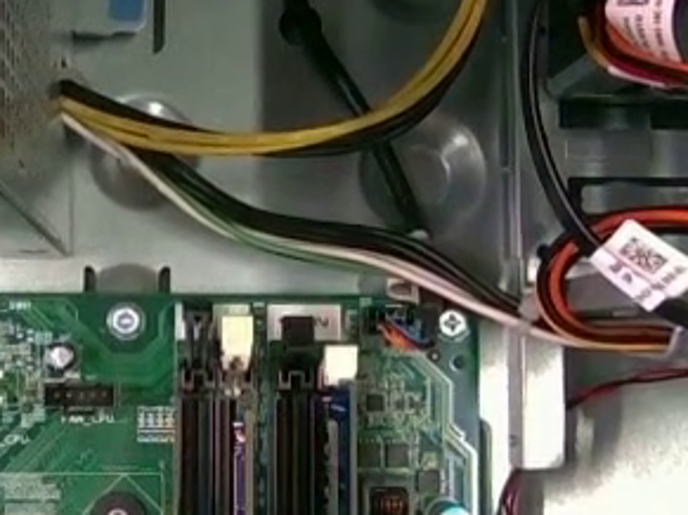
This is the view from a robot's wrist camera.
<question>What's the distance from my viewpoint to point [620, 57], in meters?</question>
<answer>0.176 meters</answer>
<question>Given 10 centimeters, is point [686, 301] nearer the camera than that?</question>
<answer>no</answer>
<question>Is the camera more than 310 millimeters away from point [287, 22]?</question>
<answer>no</answer>
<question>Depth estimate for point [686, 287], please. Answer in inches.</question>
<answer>5.7 inches</answer>
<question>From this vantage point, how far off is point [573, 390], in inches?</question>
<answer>9.2 inches</answer>
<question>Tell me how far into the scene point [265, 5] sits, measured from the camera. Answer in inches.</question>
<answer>8.9 inches</answer>
